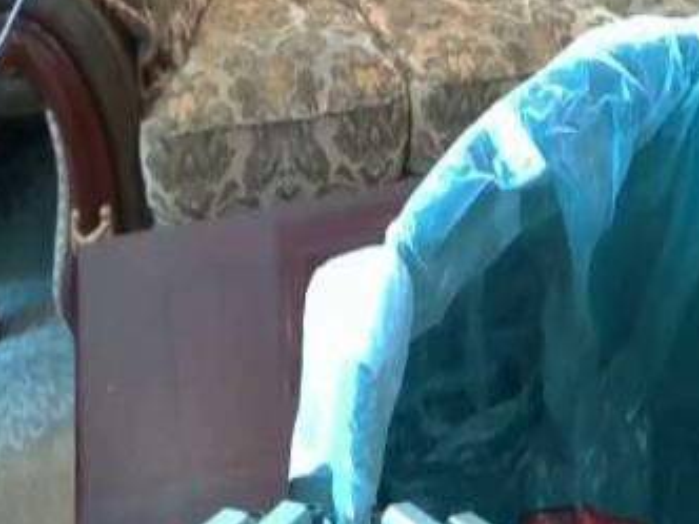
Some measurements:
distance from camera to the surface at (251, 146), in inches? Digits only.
49.4

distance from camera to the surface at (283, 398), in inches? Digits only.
27.3

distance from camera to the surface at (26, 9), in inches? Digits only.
43.3

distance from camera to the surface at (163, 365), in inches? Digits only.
28.5

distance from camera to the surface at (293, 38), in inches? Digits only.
54.8

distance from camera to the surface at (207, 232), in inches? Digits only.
34.7

